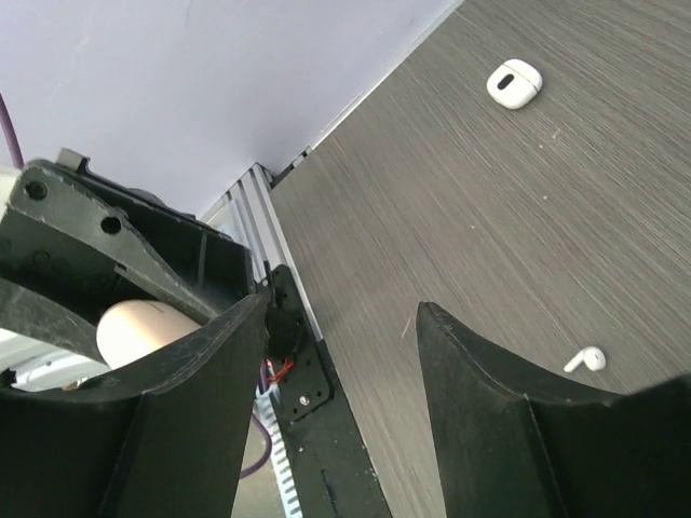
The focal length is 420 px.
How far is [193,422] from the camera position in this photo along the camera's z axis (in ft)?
0.266

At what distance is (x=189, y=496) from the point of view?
0.081 meters

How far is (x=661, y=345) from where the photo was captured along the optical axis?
12.30 inches

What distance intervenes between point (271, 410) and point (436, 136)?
15.20 inches

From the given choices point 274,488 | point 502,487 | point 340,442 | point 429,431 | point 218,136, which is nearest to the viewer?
point 502,487

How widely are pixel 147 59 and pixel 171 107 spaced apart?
70mm

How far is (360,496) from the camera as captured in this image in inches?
16.46

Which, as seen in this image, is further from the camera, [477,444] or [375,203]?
[375,203]

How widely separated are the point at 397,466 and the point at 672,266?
29.3cm

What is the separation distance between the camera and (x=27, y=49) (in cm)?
47.0

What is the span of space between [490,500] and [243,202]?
654 mm

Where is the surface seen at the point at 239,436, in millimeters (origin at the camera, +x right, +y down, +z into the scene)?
(-30, 49, 116)

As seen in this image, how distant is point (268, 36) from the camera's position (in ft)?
1.805

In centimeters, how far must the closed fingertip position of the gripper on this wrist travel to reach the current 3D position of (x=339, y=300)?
36.3

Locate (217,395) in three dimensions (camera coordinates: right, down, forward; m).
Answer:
(-0.030, 0.031, 0.096)

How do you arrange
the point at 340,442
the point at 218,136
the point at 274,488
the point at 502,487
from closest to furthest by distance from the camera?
1. the point at 502,487
2. the point at 340,442
3. the point at 274,488
4. the point at 218,136

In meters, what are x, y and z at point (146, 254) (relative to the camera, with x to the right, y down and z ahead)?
(-0.081, -0.002, 0.169)

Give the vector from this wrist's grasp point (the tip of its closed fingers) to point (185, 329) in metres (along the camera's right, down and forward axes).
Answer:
(-0.057, 0.008, 0.006)

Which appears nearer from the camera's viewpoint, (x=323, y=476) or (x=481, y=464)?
(x=481, y=464)

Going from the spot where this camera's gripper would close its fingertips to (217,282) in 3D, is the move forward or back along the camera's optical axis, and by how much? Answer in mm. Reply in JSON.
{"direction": "forward", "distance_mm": 52}

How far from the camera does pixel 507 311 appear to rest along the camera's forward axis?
38.7 centimetres

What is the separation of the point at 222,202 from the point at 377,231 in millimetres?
336

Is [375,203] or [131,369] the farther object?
[375,203]

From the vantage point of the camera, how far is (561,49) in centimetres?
43.0

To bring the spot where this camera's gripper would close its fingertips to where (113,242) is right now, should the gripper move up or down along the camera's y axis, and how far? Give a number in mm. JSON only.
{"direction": "up", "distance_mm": 25}

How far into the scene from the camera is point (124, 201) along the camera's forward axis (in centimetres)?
19.0

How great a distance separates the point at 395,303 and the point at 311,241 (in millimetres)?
164
